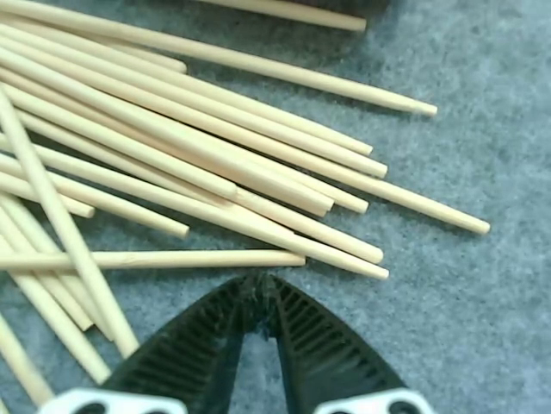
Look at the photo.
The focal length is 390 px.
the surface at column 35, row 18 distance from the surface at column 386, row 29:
129mm.
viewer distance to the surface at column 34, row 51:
136mm.
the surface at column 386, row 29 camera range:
151mm.
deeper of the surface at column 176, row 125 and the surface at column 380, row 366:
The surface at column 176, row 125.
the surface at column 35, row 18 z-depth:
138mm.
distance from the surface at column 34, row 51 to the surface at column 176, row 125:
57mm.
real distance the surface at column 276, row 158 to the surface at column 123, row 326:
74mm.
